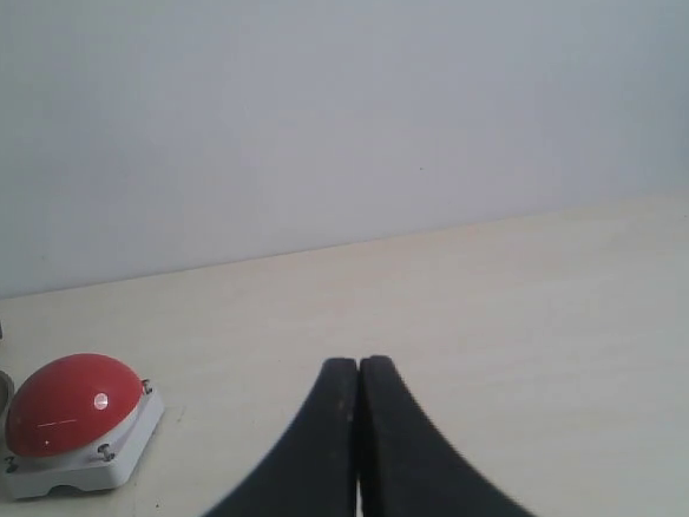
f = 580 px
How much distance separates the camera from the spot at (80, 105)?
about 24.7 in
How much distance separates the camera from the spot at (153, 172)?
about 26.1 in
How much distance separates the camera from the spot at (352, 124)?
about 25.1 in
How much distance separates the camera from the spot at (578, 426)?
about 15.4 in
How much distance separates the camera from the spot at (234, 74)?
about 24.2 in
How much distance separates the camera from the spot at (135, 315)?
about 24.3 in
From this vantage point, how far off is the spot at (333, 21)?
about 23.2 in
